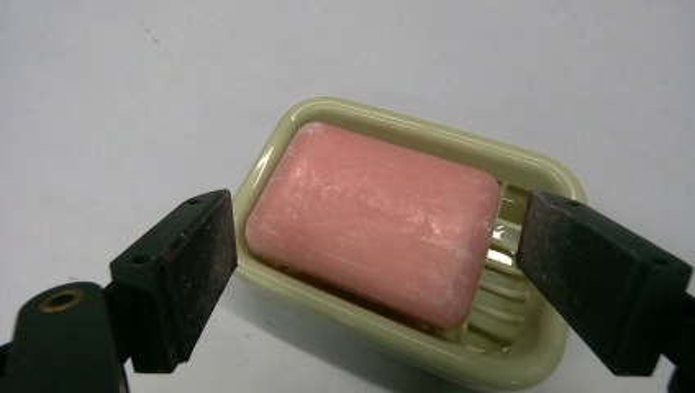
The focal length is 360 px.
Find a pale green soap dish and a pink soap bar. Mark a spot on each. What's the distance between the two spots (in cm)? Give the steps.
Pale green soap dish: at (500, 354), depth ≈ 11.3 cm
Pink soap bar: at (372, 216), depth ≈ 11.5 cm
Difference across the image ≈ 6.0 cm
Depth difference = 11.5 - 11.3 = 0.2 cm
Distance = √(difference across the image² + depth difference²) = √(6.0² + 0.2²) = 6.0 cm
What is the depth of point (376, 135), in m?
0.15
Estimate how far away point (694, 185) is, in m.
0.16
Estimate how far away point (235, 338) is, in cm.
14.6
